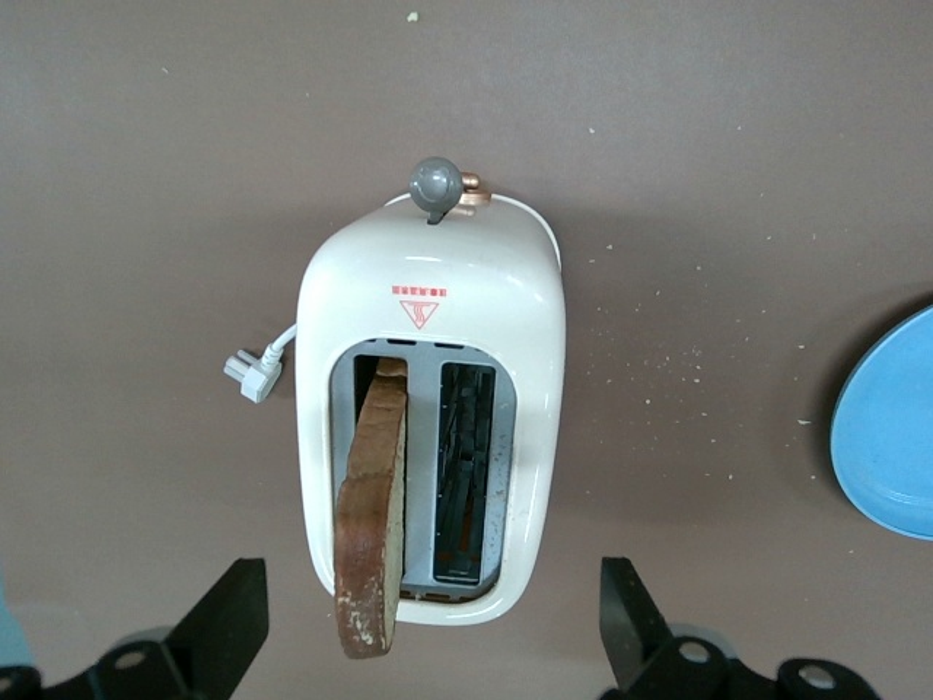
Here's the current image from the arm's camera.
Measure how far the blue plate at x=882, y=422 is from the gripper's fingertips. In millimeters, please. approx 395 mm
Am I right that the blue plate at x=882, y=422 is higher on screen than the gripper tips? Yes.
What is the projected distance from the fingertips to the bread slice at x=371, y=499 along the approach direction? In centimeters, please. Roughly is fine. I'd say 5 cm.
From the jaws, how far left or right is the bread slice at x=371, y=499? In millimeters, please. About 29 mm left, I think.
